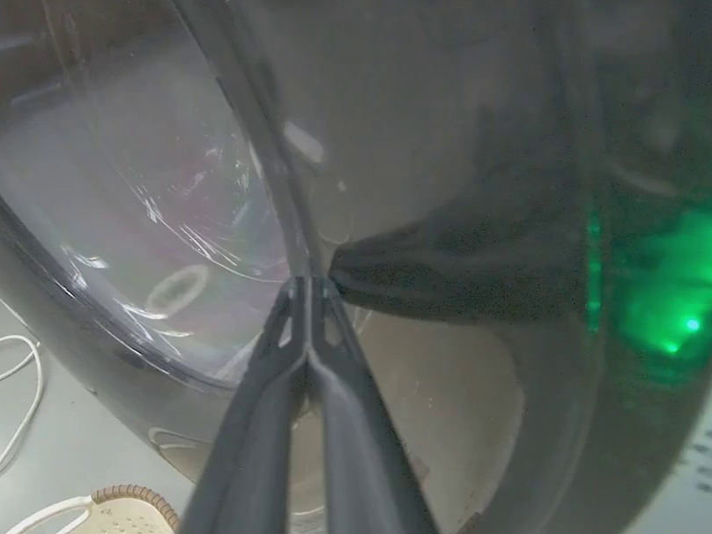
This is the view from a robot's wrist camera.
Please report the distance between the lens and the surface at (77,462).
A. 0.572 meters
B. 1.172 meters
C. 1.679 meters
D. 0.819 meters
A. 0.572 meters

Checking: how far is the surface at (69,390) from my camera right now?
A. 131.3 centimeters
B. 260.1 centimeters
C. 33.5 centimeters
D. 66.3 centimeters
D. 66.3 centimeters

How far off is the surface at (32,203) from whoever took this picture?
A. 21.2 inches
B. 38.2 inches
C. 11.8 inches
C. 11.8 inches

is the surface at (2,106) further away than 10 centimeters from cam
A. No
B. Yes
B. Yes

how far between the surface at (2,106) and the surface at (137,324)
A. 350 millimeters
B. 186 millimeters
B. 186 millimeters

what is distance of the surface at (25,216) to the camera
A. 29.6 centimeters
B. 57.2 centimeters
A. 29.6 centimeters

